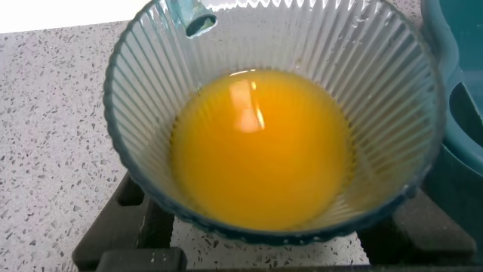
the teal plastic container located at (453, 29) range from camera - 15cm
